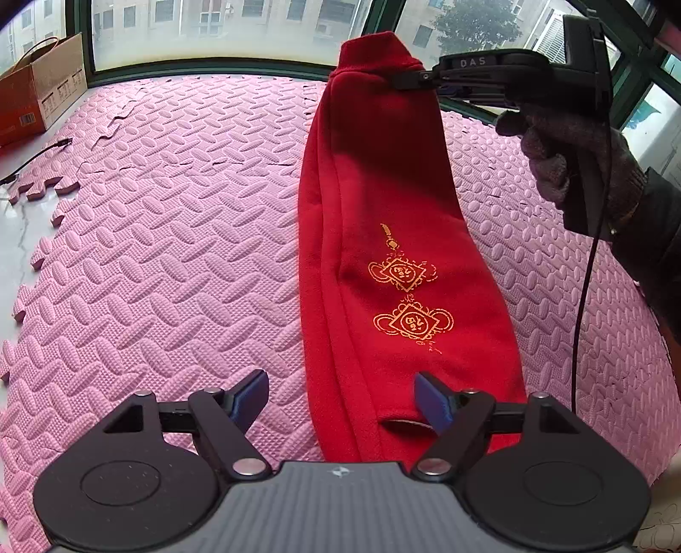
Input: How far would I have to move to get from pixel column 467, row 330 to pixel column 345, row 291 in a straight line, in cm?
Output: 9.4 cm or so.
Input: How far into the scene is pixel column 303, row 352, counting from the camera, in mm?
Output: About 213 mm from the camera.
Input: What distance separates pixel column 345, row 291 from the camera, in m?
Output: Its depth is about 0.223 m.
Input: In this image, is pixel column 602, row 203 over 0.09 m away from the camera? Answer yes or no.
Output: Yes
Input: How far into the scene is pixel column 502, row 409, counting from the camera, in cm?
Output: I'd say 8.4 cm.
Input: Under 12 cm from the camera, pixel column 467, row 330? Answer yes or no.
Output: No
